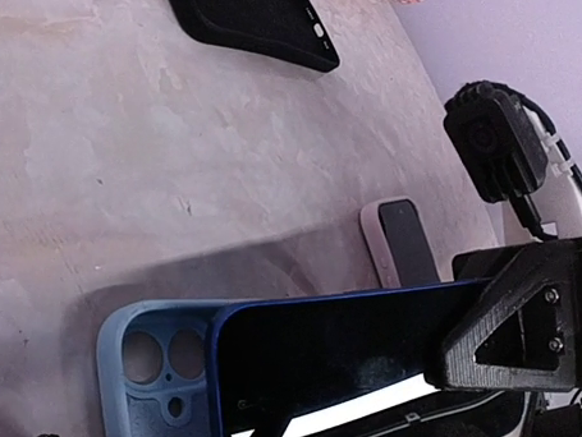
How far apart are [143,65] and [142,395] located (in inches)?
5.02

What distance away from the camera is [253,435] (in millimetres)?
113

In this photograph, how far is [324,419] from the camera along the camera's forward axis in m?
0.124

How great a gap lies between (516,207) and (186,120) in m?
0.158

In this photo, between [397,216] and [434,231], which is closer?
[397,216]

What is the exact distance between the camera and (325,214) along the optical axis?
0.240 m

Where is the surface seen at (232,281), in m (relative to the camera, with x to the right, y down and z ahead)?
(-0.022, 0.024, 0.168)

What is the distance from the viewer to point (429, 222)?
1.232 ft

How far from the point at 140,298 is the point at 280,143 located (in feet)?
0.403

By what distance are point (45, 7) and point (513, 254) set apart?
224 mm

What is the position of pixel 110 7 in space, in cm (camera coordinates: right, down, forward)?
(-7.5, -9.2, 16.8)

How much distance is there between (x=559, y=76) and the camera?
0.589 m

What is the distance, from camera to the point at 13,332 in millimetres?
98

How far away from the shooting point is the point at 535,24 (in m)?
0.597

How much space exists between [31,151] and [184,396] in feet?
0.292

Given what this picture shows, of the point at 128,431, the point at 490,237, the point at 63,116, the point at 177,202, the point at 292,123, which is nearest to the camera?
the point at 128,431

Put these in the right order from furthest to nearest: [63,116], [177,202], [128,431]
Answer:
[177,202] → [63,116] → [128,431]

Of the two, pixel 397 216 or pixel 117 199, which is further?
pixel 397 216

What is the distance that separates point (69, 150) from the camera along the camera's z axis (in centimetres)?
13.1

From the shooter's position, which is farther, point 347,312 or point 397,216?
point 397,216

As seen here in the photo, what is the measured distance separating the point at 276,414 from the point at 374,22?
0.497 meters

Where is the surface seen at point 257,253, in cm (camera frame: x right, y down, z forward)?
(-1.4, 1.4, 18.5)

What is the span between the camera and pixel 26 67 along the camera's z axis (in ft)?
0.415
